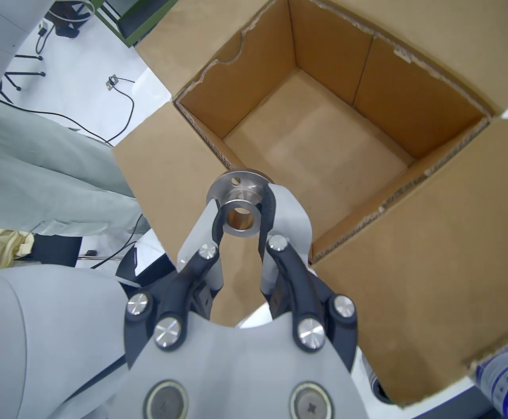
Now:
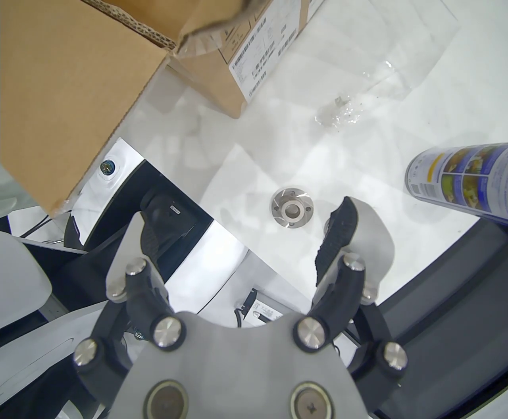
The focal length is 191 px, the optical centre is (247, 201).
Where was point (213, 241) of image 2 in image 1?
hidden
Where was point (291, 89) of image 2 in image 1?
hidden
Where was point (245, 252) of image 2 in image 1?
hidden
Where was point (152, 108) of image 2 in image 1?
hidden
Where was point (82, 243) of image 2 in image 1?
[136, 274]
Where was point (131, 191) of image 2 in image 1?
hidden
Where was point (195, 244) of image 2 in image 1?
hidden
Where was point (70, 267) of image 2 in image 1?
hidden
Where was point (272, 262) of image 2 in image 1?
hidden
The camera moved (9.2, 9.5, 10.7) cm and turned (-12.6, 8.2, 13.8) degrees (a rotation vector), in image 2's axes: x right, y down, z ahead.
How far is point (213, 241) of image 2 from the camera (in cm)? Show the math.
Same point in image 1: hidden, so can't triangulate
Estimated depth: about 57.4 cm
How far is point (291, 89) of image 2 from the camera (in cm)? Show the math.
Same point in image 1: hidden, so can't triangulate
Estimated depth: about 24.1 cm
